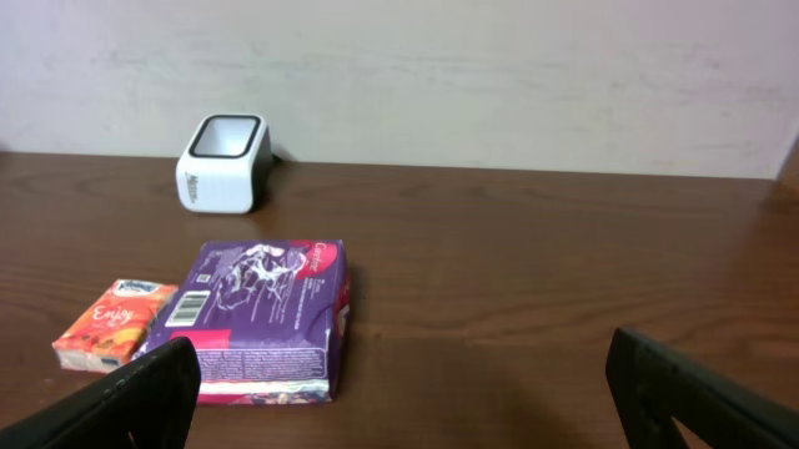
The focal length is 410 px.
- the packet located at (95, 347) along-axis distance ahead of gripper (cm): 13.6
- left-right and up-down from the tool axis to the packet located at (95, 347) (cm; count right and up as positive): [-20.2, -11.6]
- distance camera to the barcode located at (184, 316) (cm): 25.8
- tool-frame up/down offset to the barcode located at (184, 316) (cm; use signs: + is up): -9.1
